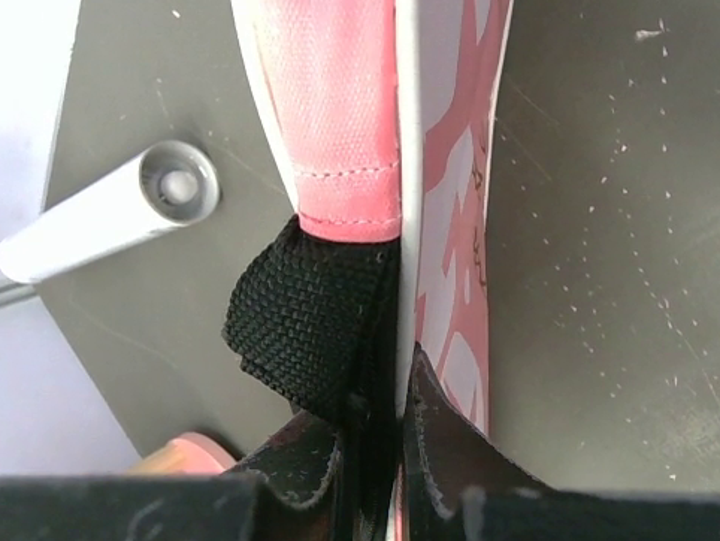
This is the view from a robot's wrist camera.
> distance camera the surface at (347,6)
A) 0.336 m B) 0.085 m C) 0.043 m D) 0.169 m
B)
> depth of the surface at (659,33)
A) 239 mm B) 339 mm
A)
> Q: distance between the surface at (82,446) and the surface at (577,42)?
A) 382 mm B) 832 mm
B)
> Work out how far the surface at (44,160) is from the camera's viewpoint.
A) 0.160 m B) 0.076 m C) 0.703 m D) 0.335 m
C)
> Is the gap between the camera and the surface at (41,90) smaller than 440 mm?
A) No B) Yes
A)
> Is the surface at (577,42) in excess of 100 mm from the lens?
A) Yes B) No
A)
